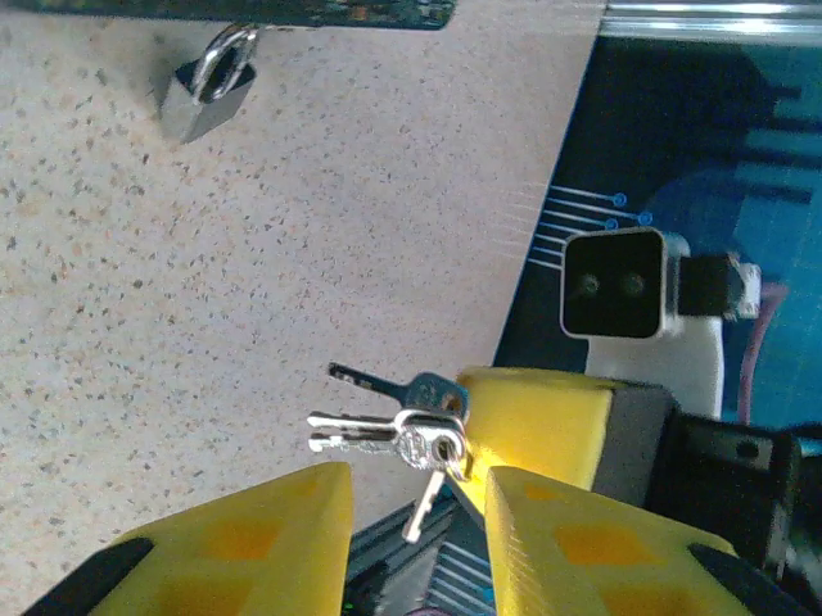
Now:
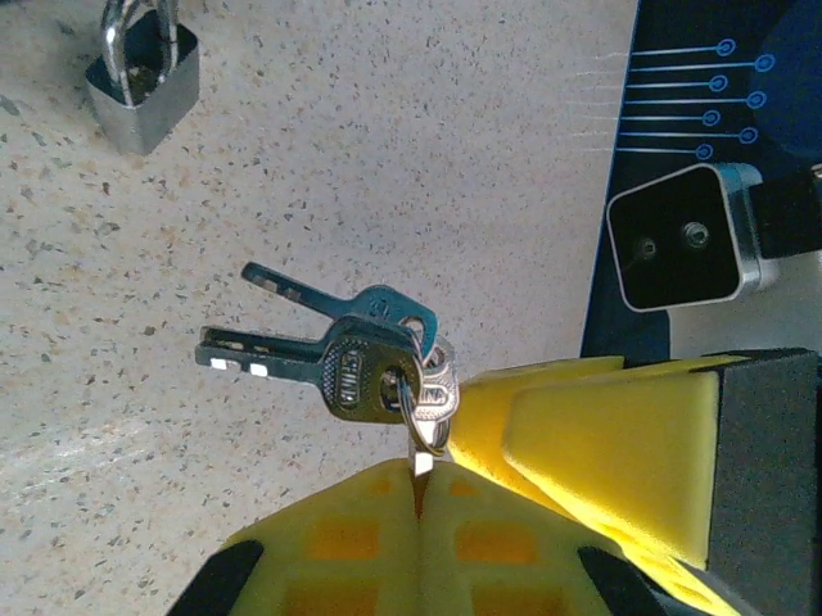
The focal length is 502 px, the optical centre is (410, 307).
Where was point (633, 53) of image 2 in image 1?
[551, 186]
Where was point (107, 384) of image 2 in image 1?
[91, 317]
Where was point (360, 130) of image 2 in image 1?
[337, 178]
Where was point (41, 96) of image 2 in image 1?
[125, 79]
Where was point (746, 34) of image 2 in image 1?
[634, 194]
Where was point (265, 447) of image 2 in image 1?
[194, 422]
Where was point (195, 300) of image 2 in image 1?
[180, 271]
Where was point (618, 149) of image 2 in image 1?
[529, 259]
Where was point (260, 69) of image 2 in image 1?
[279, 109]
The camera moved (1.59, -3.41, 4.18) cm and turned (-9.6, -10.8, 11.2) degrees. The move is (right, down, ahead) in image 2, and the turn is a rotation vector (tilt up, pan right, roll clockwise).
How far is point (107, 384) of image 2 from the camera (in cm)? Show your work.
Same point in image 1: (91, 317)
Lens distortion: small
With the camera's turn undone = (91, 317) rotated by (9.6, 10.8, -11.2) degrees = (210, 283)
Shift in x = 210 − 107 = 103 px
Pixels from centre = 210 − 410 = -200 px
Depth = (focal length × move right − pixels from centre × move ahead) / shift = (502 × 1.59 − (-200) × 4.18) / 103 = (798.18 − (-836)) / 103 = 1634.18 / 103 = 15.9 cm
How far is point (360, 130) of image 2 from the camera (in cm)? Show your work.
Same point in image 1: (337, 178)
Lens distortion: small
With the camera's turn undone = (337, 178) rotated by (9.6, 10.8, -11.2) degrees = (397, 95)
Shift in x = 397 − 360 = 37 px
Pixels from centre = 397 − 410 = -13 px
Depth = (focal length × move right − pixels from centre × move ahead) / shift = (502 × 1.59 − (-13) × 4.18) / 37 = (798.18 − (-54.34)) / 37 = 852.52 / 37 = 23.0 cm
